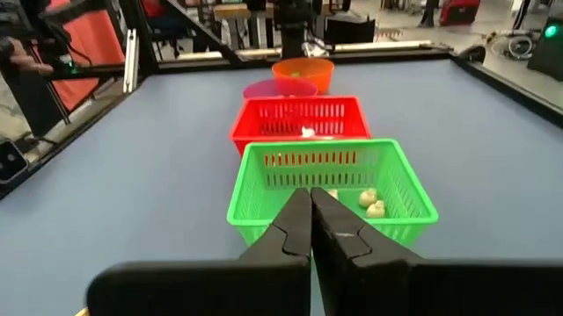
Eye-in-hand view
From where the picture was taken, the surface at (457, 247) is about 24.0 cm away.
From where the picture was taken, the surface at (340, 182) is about 30.4 cm away.
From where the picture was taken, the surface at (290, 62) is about 57.4 cm away.
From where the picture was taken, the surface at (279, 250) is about 6.1 cm away.
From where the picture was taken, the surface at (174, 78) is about 66.9 cm away.
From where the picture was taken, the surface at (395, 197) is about 25.9 cm away.
